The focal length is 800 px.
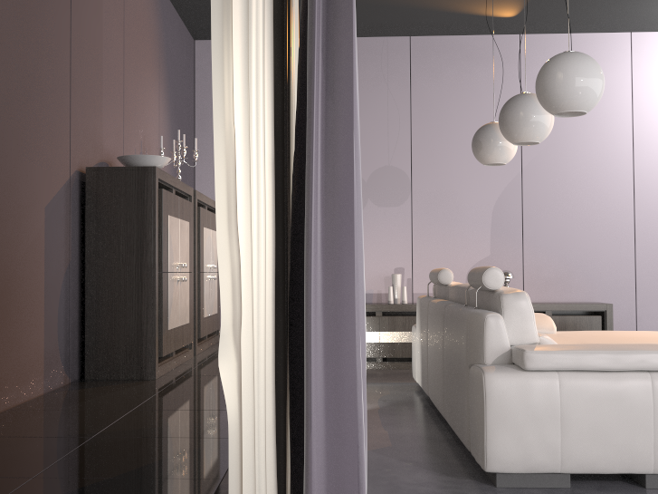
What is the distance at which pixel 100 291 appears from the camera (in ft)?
13.2

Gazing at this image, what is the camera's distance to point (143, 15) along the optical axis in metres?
5.44

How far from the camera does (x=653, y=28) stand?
23.9 feet

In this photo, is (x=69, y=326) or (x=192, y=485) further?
(x=69, y=326)

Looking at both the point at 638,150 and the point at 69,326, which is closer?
the point at 69,326

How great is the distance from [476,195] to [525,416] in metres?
4.45

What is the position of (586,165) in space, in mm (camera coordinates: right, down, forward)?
(2336, -739, 7365)

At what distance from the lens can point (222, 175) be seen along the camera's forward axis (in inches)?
45.7

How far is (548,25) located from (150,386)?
512cm

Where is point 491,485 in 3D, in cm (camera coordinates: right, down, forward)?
(63, 93, 316)

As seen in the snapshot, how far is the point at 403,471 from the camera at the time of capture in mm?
3370

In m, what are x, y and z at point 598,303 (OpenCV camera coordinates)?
(2.34, 0.49, 7.07)

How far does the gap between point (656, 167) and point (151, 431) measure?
603 cm

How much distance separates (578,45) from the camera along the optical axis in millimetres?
7401

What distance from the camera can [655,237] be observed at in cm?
734

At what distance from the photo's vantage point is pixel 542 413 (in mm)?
3096

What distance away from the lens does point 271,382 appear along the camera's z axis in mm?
1580

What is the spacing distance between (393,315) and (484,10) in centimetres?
268

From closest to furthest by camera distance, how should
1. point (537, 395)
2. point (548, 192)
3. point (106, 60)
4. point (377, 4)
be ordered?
point (537, 395)
point (106, 60)
point (377, 4)
point (548, 192)

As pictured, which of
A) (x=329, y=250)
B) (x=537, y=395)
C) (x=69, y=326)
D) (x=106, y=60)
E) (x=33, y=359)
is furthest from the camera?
(x=106, y=60)

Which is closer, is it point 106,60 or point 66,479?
point 66,479

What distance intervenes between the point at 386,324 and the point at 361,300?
5.17 metres

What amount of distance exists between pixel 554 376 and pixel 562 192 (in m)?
4.53
